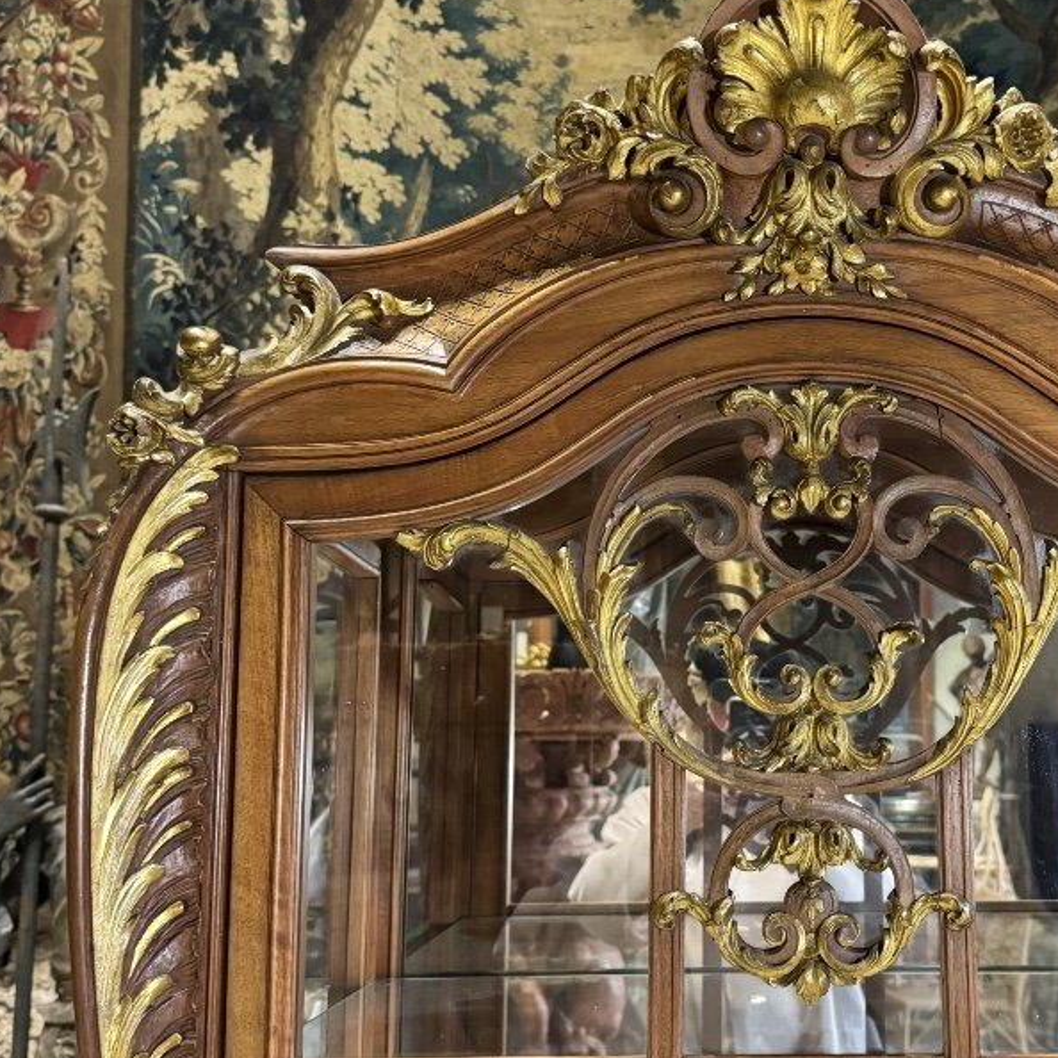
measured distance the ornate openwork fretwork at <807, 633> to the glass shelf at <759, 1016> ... 0.29 m
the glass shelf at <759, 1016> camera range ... 1.51 m
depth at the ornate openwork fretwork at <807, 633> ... 1.52 m
